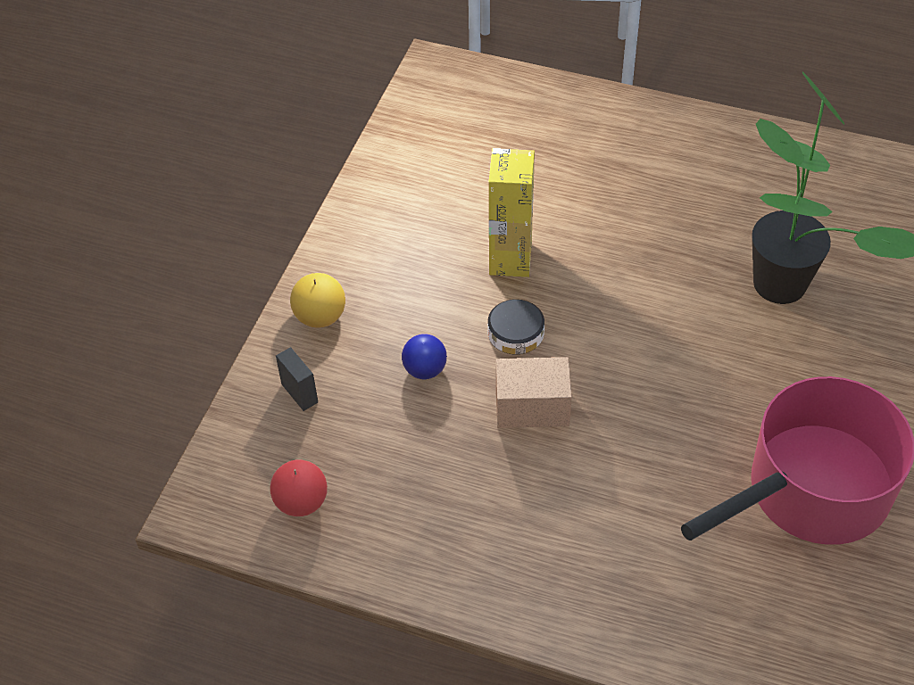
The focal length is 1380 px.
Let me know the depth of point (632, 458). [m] 1.95
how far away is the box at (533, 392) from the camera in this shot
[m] 1.94
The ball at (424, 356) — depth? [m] 2.00
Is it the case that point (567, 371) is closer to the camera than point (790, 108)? yep
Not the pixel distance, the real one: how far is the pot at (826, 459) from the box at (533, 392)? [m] 0.42
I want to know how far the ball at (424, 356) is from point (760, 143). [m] 0.74
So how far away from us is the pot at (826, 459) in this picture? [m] 1.94
